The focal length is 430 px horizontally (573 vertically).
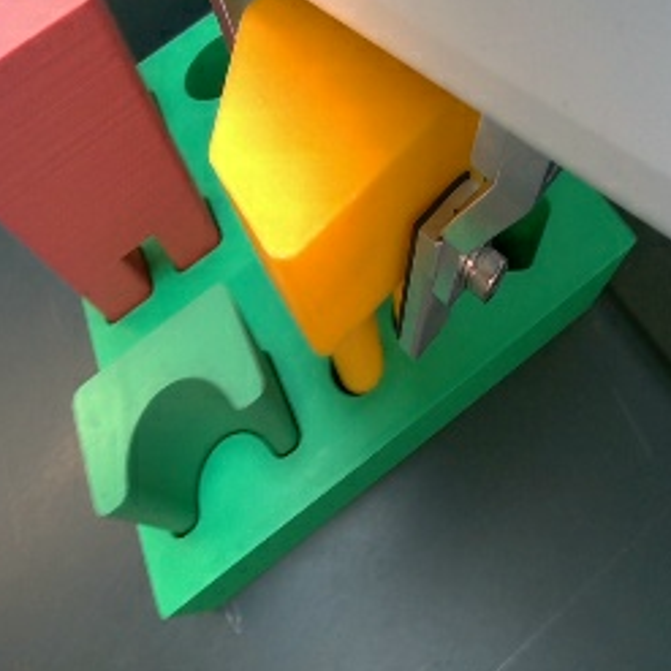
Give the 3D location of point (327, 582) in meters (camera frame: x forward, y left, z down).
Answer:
(0.205, 0.004, 0.090)

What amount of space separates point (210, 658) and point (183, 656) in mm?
14

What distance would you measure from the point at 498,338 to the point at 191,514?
0.448 feet

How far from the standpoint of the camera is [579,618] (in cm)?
18.8

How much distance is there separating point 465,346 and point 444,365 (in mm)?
11

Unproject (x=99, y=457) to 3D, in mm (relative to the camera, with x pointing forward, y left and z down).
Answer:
(131, 75, 29)

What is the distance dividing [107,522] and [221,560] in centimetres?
10.1

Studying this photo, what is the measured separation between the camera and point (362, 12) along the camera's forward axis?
76mm

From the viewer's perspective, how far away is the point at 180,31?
0.338m

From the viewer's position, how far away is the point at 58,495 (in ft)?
0.773

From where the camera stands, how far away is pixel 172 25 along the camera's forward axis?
1.094 feet

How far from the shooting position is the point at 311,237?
10.0cm

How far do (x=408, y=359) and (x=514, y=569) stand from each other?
9.1 centimetres

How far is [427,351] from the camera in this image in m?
0.180

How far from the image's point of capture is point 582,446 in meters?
0.208

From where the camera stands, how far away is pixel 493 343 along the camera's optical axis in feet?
0.583

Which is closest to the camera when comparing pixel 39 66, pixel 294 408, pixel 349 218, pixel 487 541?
pixel 349 218

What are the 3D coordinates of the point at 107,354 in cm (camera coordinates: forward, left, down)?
(20.0, 11.0, 0.7)

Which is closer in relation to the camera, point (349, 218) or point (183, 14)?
point (349, 218)

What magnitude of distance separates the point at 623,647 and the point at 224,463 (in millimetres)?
180

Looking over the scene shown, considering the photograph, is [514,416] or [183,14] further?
[183,14]

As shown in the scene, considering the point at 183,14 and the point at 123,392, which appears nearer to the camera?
the point at 123,392

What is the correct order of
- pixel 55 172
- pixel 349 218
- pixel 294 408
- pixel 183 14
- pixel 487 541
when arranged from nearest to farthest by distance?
pixel 349 218 < pixel 55 172 < pixel 294 408 < pixel 487 541 < pixel 183 14
